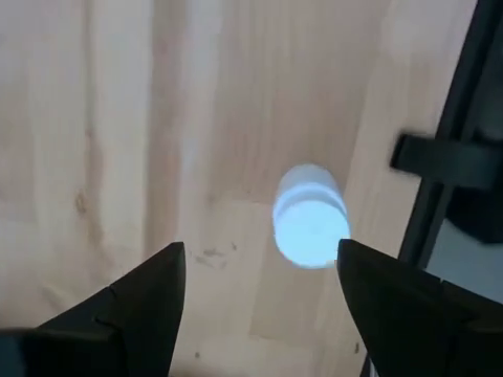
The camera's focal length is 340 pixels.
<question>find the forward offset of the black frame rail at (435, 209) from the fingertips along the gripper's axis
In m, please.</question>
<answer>0.107 metres</answer>
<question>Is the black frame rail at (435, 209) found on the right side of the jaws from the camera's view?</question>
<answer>yep</answer>
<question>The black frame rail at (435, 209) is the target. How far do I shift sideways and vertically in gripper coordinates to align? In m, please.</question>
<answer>0.125 metres right / 0.031 metres down</answer>
